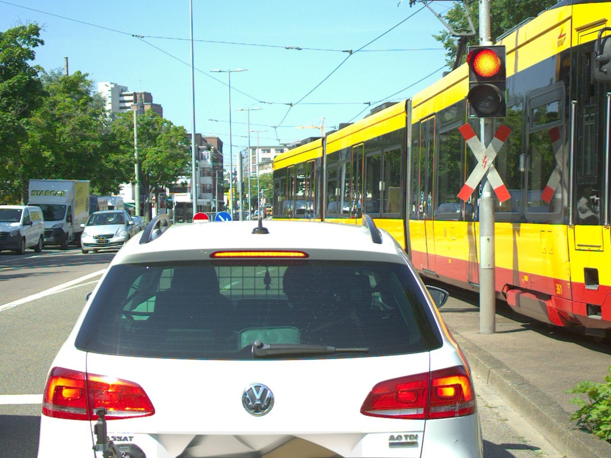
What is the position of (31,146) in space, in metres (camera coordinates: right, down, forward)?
(-11.65, -3.49, 55.47)

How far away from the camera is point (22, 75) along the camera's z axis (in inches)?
2194

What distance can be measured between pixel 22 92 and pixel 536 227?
44748mm

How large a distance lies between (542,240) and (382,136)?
1305 centimetres

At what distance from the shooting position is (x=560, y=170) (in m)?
13.3

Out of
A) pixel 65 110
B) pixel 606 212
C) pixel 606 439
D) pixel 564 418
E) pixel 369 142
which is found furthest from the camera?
pixel 65 110

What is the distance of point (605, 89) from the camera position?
13.2 metres

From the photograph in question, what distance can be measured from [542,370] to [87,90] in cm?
6425

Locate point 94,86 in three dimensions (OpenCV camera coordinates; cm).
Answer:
(-1186, -795, 7356)

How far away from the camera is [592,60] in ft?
38.6

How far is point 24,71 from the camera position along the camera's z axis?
56387 millimetres

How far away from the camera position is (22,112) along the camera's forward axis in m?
53.6

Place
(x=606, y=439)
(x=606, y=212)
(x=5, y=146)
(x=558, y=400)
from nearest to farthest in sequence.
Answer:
(x=606, y=439)
(x=558, y=400)
(x=606, y=212)
(x=5, y=146)

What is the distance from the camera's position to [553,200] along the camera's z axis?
44.3ft

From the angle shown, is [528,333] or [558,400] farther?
[528,333]

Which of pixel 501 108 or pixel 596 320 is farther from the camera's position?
pixel 501 108

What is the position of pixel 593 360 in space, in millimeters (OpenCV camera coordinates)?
(2508, 1137, 11410)

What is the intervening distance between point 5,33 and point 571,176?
47.5m

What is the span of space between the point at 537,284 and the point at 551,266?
22.2 inches

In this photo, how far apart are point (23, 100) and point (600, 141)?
1830 inches

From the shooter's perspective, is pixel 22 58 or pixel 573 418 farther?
pixel 22 58

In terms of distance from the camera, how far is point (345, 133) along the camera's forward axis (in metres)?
31.8

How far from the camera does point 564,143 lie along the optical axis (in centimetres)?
1340
